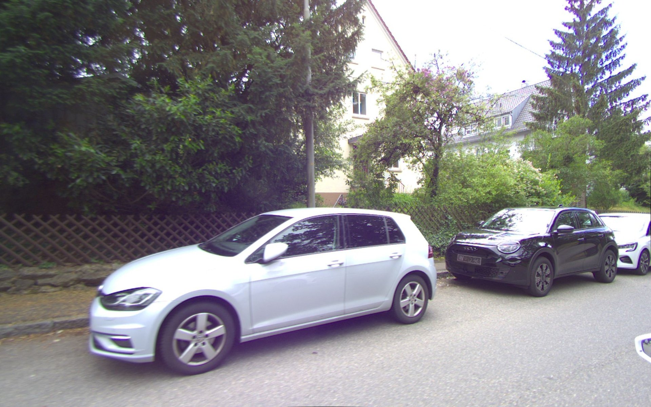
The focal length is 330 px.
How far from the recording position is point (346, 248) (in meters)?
3.80

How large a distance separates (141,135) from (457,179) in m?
8.94

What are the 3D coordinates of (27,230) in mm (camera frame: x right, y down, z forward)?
(-5128, 403, 5690)

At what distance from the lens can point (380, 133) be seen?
10715 mm

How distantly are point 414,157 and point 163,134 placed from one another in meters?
10.4

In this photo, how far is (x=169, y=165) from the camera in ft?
17.4

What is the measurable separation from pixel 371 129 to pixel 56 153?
8374mm

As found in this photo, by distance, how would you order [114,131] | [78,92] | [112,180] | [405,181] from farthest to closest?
1. [405,181]
2. [112,180]
3. [114,131]
4. [78,92]

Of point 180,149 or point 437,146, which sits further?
point 437,146

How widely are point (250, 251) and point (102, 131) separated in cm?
375

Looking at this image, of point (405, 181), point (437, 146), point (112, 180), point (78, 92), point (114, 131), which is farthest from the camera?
point (405, 181)

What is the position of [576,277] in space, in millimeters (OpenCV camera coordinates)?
(5380, 1484, 7229)

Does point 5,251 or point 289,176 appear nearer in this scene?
point 5,251

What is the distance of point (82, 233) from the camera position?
6021 mm

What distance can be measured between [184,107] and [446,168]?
366 inches

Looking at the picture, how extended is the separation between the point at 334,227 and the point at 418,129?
289 inches

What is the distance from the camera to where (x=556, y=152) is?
1470 centimetres

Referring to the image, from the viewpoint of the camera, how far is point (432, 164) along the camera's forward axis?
1158 cm

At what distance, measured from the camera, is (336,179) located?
18.4 meters

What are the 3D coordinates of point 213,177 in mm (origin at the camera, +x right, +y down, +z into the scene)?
(-1986, -473, 5786)

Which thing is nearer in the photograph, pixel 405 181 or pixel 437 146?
pixel 437 146

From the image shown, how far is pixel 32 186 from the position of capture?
597cm

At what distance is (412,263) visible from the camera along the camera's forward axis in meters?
4.27
